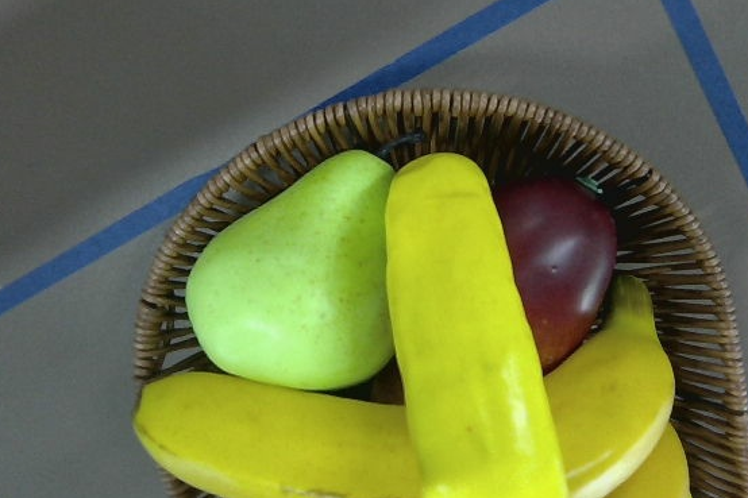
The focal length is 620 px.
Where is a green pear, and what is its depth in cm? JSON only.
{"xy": [295, 285], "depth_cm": 18.3}
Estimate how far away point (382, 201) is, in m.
0.191
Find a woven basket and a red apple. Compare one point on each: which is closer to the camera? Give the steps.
Woven basket: at (697, 270), depth ≈ 22.8 cm
Red apple: at (563, 257), depth ≈ 19.4 cm
Depths: 19.4 < 22.8
Closer to the camera: red apple
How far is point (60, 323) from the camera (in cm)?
27.7
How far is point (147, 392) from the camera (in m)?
0.196
